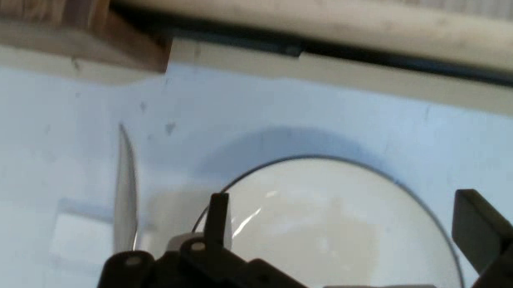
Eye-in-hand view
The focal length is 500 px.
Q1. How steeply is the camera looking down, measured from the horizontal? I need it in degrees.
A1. 83°

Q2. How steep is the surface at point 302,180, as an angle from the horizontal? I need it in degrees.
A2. 31°

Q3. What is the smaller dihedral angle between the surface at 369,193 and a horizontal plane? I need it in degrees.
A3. 28°

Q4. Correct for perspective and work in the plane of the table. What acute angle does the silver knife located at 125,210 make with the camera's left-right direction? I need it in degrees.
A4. 85°

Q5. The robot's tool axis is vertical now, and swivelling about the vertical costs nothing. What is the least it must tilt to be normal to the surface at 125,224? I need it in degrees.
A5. 31°

